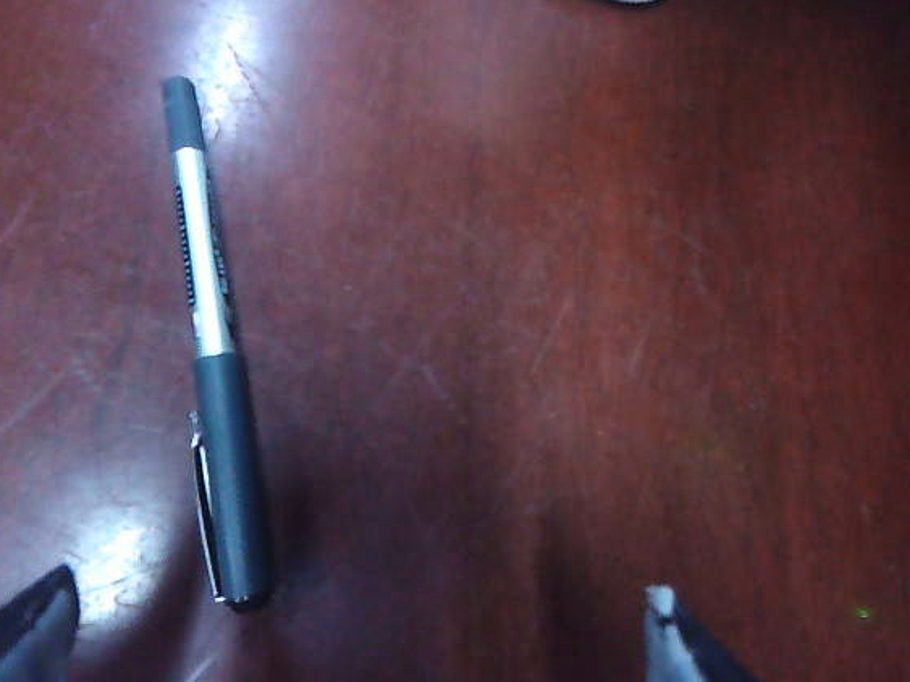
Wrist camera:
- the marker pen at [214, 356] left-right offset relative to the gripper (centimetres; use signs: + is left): 4
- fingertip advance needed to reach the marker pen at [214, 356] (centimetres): 9
